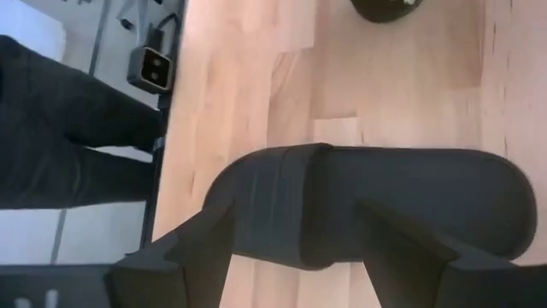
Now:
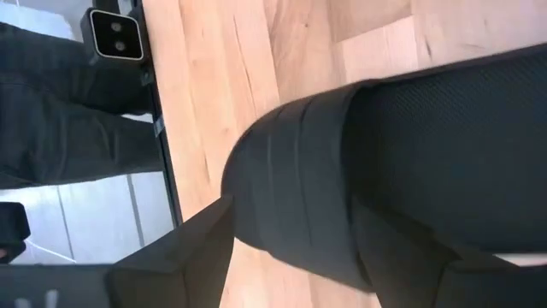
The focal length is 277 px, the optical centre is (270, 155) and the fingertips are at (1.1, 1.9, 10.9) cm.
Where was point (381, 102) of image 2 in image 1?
[331, 159]
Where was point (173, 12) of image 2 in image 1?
[202, 69]
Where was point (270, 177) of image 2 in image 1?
[251, 191]
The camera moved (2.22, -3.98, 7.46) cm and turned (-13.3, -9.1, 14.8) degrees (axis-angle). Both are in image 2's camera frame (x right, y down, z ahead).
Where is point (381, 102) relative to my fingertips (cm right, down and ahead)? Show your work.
Match in image 1: (331, 159)
Lens distortion: small
With the camera's turn undone = (331, 159) rotated by (13.3, 9.1, -14.8) degrees = (372, 70)
Disparity in y = 70 - 102 = -32 px
Pixels from centre = 70 - 155 = -85 px
Depth = (focal length · move down - pixels from centre · move ahead) / disparity = (277 · (-3.98) - (-85) · 7.46) / (-32) = (-1102.46 - (-634.1)) / (-32) = -468.36 / (-32) = 14.6 cm
Right of the camera = (x - centre x) · depth / focal length = (381 - 270) · 14.6 / 277 = 5.9 cm
Down from the camera = (y - centre y) · depth / focal length = (102 - 155) · 14.6 / 277 = -2.8 cm
From the fingertips = (right, down, depth) - fingertips = (5.9, -2.8, 14.6) - (1.1, 1.9, 10.9) = (4.8, -4.7, 3.7) cm
Is that point where the fingertips would close? no
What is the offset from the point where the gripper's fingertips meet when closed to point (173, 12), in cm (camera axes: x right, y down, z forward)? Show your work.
Match in image 1: (202, 69)
Lens distortion: small
With the camera's turn undone = (202, 69) rotated by (13.3, 9.1, -14.8) degrees = (213, 13)
Disparity in x = 213 - 173 = 40 px
Pixels from centre = 213 - 270 = -57 px
Depth = (focal length · move right - pixels from centre · move ahead) / disparity = (277 · 2.22 - (-57) · 7.46) / 40 = (614.94 - (-425.22)) / 40 = 1040.16 / 40 = 26.0 cm
Right of the camera ≈ -9.1 cm
Down from the camera ≈ -13.6 cm
From the fingertips = (right, down, depth) - fingertips = (-9.1, -13.6, 26.0) - (1.1, 1.9, 10.9) = (-10.2, -15.5, 15.1) cm
Is that point where the fingertips would close? no
